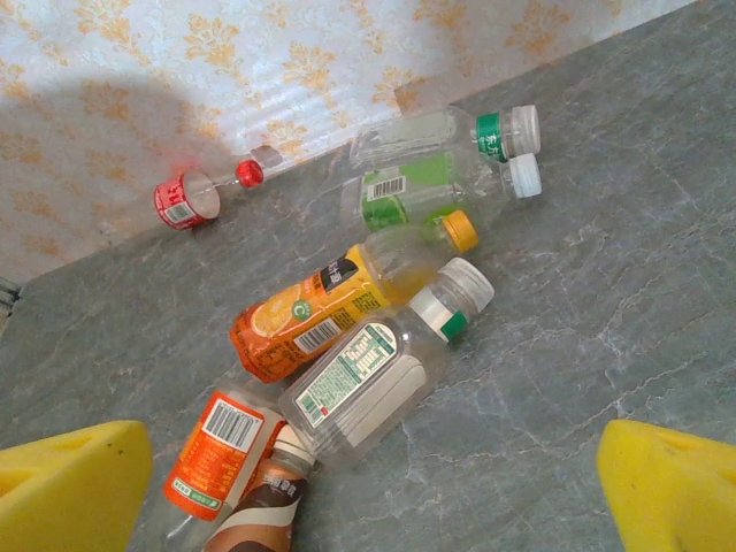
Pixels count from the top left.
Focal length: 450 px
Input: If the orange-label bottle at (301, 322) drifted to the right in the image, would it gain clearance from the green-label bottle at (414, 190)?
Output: no
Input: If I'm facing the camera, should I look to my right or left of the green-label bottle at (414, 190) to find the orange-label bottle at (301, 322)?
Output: right
